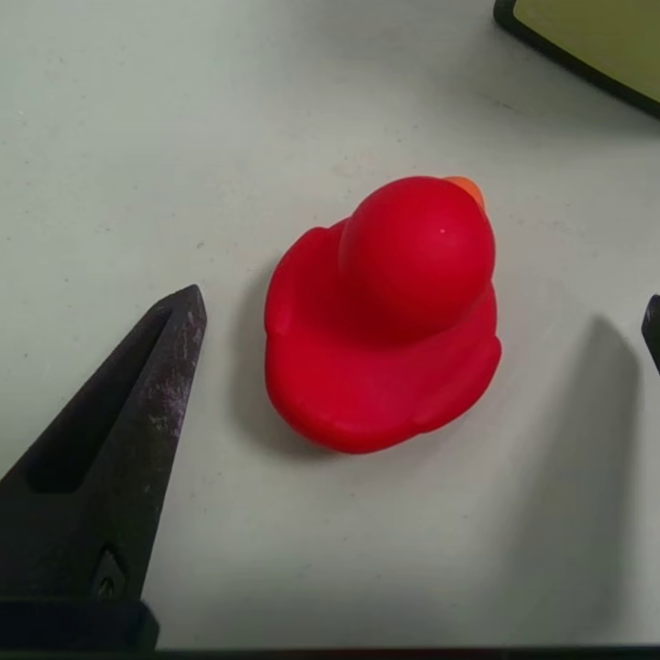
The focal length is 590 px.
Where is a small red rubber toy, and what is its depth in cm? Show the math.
Location: (382, 342)
Opposite edges: (372, 194), (388, 446)
Span in pixels = sqrt((388 - 372)**2 + (446 - 194)**2) = 253 px
Real span ~ 4.3 cm
Distance = focal length * real span / span in pixels = 590 * 4.3 / 253 = 10.0 cm
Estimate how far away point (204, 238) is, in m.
0.130
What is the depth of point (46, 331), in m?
0.122
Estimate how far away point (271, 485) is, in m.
0.118
